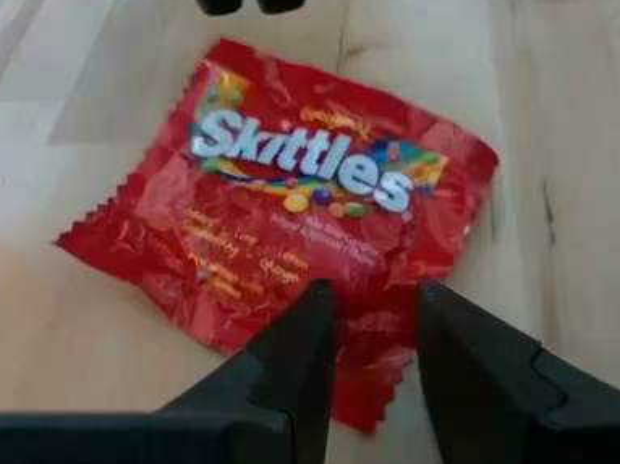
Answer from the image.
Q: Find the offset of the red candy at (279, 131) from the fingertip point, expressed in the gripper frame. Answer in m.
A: 0.022 to the left, 0.029 up, 0.033 forward
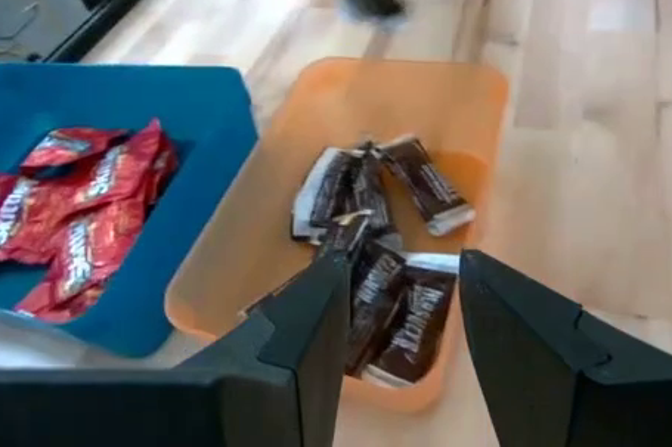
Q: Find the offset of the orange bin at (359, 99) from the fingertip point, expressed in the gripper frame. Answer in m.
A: 0.012 to the left, 0.001 up, 0.220 forward
